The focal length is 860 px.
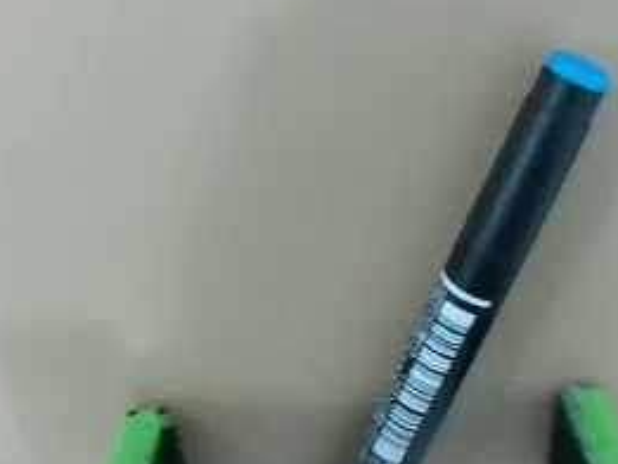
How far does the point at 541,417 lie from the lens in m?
0.145

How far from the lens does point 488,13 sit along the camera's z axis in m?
0.113

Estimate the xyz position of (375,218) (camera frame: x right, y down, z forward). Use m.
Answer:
(0.010, -0.002, 0.129)

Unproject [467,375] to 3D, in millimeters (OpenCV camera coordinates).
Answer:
(27, 24, 141)

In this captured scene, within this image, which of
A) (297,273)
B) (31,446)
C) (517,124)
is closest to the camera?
(517,124)

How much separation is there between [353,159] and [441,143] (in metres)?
0.013

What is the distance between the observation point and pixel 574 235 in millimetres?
128

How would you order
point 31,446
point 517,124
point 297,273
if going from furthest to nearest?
1. point 31,446
2. point 297,273
3. point 517,124

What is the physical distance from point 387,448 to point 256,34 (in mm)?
68

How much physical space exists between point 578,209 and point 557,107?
23 mm

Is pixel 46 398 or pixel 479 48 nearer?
pixel 479 48

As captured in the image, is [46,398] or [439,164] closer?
[439,164]

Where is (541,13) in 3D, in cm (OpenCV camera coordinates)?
(3.2, -3.0, 11.2)

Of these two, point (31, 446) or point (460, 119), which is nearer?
point (460, 119)

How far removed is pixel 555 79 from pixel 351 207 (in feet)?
0.121

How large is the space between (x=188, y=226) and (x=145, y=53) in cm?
2.8

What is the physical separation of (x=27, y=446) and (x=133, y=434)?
1.30 inches

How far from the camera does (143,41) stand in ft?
0.387

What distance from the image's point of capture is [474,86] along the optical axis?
0.118 m

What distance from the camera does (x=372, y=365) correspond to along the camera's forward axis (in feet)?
0.465

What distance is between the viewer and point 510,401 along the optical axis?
14.4cm

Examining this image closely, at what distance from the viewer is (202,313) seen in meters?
0.139

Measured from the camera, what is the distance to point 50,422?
0.153m
